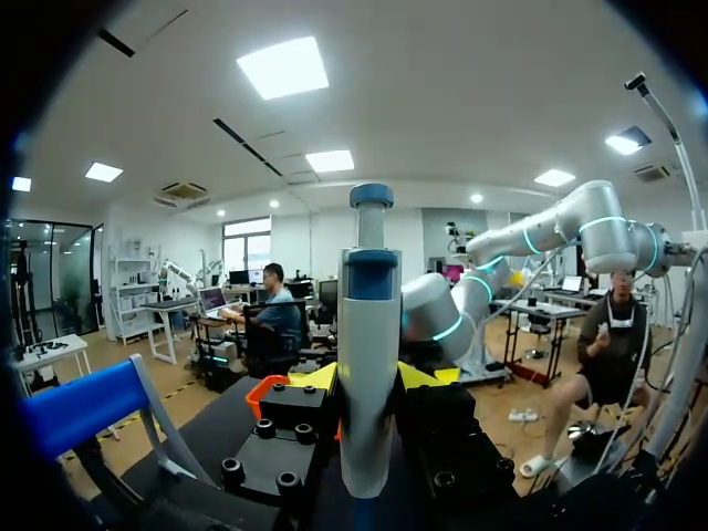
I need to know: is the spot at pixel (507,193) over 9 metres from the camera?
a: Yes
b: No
b: No
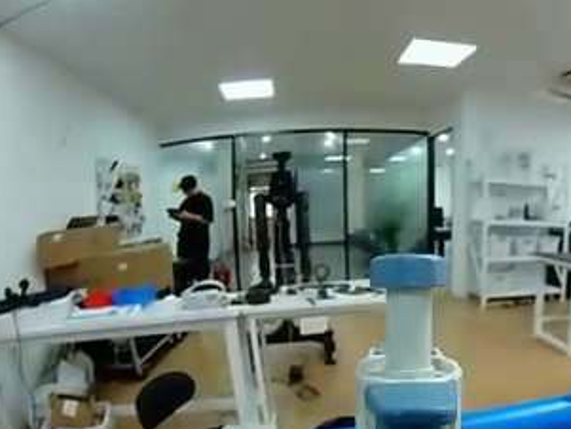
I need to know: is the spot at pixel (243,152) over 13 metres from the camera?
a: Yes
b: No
b: No
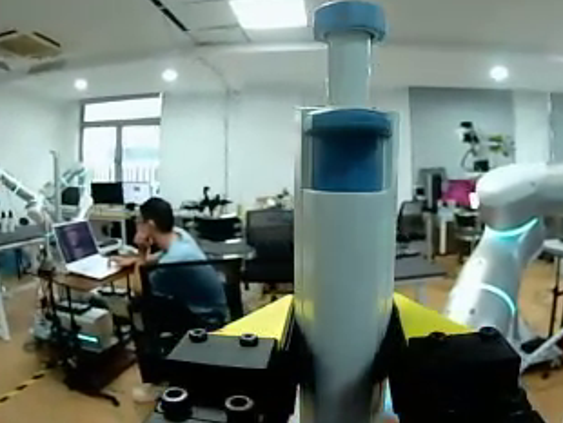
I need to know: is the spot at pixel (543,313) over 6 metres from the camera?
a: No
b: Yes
a: No
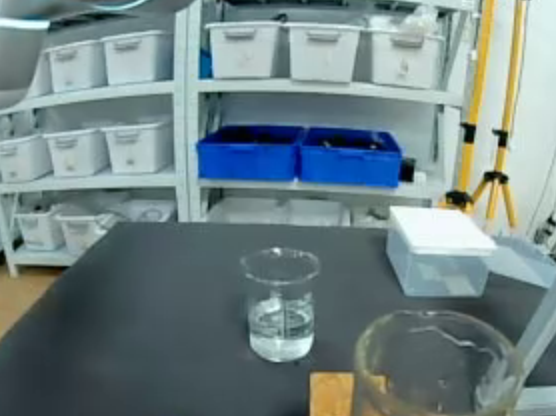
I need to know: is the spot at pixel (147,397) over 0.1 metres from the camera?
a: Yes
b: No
a: Yes
